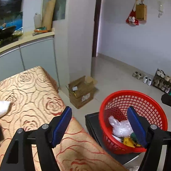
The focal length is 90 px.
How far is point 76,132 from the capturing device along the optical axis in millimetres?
182

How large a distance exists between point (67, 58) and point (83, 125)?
0.67 m

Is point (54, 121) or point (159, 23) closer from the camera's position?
point (54, 121)

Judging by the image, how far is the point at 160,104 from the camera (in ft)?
3.40

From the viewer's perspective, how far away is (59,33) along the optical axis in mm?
774

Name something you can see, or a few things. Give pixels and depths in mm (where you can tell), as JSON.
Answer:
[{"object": "open cardboard box", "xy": [81, 92], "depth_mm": 983}, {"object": "red mesh basket", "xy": [156, 104]}, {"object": "shoe rack", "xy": [164, 80], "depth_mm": 1174}, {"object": "table", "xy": [37, 89], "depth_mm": 287}, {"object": "kitchen counter", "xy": [14, 45]}]

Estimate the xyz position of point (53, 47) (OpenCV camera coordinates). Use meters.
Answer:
(-0.364, -0.408, 0.944)

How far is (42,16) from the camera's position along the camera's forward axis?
97.9cm

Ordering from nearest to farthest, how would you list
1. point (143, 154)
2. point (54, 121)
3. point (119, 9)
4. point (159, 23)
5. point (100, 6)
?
point (54, 121) → point (143, 154) → point (159, 23) → point (119, 9) → point (100, 6)

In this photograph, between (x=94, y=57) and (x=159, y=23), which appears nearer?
(x=159, y=23)

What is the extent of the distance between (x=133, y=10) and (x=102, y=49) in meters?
1.24

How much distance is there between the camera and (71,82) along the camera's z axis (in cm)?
102.4

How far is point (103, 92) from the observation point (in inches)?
50.57

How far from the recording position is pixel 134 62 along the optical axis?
1730 millimetres

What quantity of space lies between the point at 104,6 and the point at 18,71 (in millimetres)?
2118

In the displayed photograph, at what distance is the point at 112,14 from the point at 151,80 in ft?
5.26

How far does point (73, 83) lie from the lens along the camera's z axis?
1040mm

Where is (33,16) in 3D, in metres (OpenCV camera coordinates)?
(-0.802, -0.982, 0.950)
